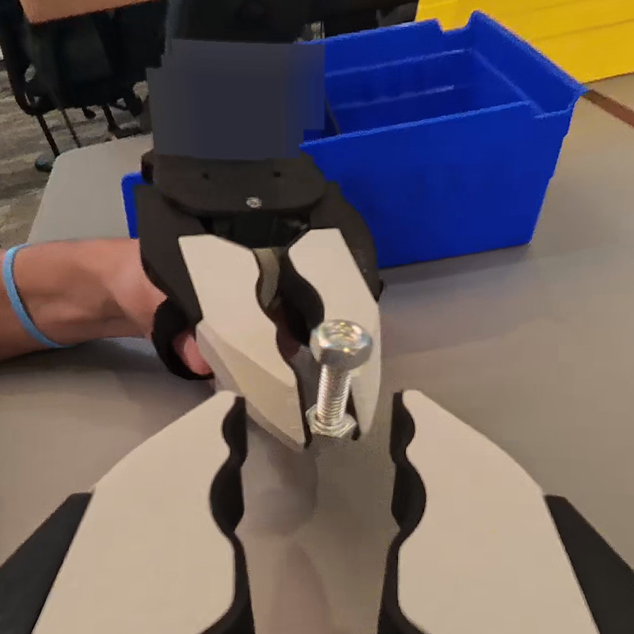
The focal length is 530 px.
Input: What's the 3D distance the surface at x=177, y=523 to the surface at x=255, y=460? No need to be exact.
Output: ~21 cm
Input: Of the surface at x=150, y=468 and the surface at x=255, y=460, which sits deeper in the scene?
Output: The surface at x=255, y=460, it's more distant.
Input: From this vantage point, how far off is the surface at x=183, y=277? No need to be exact.
Output: 20 cm.
Input: the camera and the surface at x=530, y=548 more than 5 cm apart?
Output: Yes
Input: Find the depth of the surface at x=219, y=253. No need to be exact.
Output: It's roughly 21 cm from the lens.
